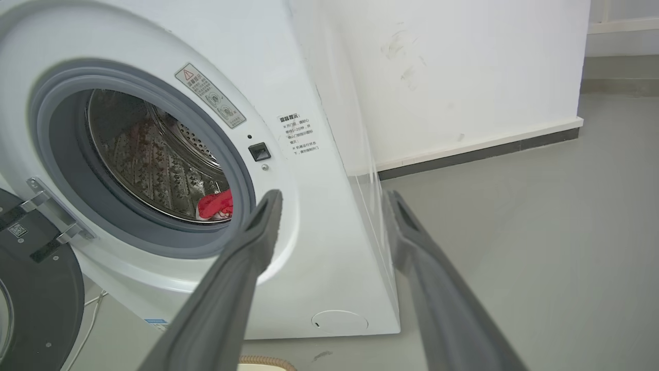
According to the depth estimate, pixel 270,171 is 336 mm from the camera.
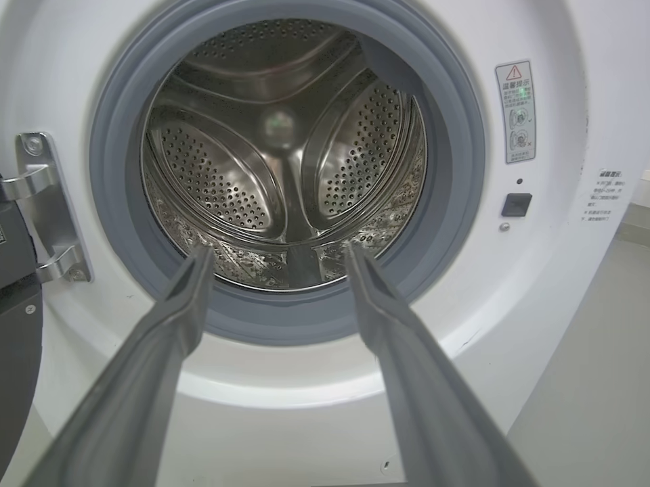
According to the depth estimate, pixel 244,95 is 579 mm from the camera.
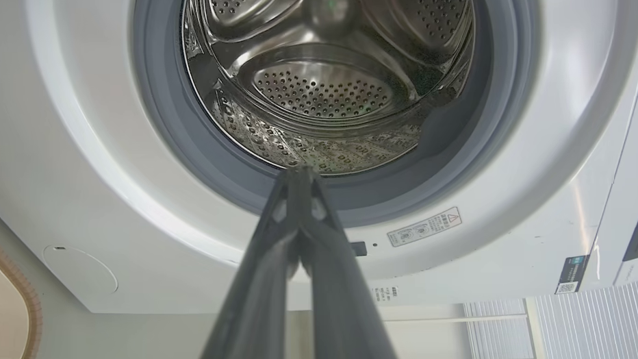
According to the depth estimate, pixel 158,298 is 496 mm from the camera.
